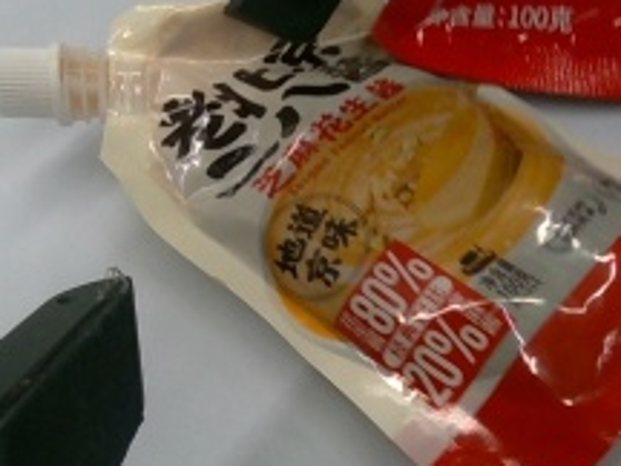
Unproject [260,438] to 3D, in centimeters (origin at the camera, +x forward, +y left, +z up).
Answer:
(12.7, 1.0, -4.3)

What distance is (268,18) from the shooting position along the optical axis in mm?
164

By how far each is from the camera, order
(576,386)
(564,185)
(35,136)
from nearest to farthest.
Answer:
(576,386)
(564,185)
(35,136)

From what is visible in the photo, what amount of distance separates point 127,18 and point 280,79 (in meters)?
0.045

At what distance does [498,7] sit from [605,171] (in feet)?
0.169

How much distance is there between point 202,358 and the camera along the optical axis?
139mm

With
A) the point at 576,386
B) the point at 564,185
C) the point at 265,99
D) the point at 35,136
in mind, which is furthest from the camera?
the point at 35,136

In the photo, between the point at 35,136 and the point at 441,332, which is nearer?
the point at 441,332

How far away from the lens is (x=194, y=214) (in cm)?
14.9

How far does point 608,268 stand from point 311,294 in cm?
5.8

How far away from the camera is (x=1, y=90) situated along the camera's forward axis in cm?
16.1

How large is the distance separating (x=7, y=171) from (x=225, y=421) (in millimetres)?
99

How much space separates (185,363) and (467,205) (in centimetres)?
7.0

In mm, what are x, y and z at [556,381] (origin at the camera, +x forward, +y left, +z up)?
(107, -43, -26)

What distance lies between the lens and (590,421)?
104mm

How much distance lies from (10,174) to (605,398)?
15.9 centimetres

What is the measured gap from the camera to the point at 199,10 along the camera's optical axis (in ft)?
0.559

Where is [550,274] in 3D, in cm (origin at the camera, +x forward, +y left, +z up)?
(11.6, -4.5, -0.8)

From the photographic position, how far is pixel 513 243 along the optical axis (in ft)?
0.396

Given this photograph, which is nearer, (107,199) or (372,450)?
(372,450)

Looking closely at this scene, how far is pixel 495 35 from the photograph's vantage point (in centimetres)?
15.9

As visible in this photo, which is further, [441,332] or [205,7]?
[205,7]

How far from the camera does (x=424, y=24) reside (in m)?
0.164
